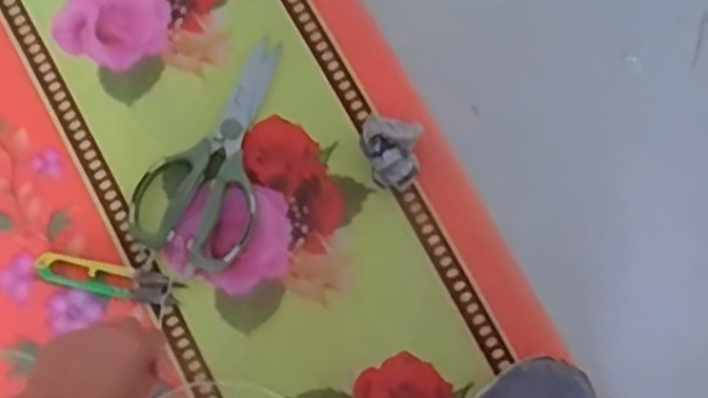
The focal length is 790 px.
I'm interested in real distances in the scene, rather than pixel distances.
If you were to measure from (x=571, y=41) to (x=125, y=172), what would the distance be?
0.40 m

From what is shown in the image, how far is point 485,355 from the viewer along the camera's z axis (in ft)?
2.13

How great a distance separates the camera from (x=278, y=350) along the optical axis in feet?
2.13

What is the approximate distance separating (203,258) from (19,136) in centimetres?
20.1

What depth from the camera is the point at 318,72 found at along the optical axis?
0.69m

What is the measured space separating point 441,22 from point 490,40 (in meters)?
0.05

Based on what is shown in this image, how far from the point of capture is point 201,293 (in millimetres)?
654

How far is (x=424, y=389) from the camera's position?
64.3cm

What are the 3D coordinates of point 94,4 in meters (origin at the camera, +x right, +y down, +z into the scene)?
(-0.233, -0.174, 0.711)

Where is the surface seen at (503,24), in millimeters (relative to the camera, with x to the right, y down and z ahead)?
(131, -153, 697)

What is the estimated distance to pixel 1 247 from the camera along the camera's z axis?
672 millimetres

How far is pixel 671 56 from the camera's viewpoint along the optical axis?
697 mm

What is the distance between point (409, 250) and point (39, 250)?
31.5 cm

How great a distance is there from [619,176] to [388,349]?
0.24 m

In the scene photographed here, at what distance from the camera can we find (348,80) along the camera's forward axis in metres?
0.70

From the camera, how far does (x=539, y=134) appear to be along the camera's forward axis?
27.01 inches

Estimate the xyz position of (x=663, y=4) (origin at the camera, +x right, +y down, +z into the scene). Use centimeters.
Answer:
(27.4, -17.2, 70.5)

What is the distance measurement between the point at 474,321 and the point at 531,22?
266mm
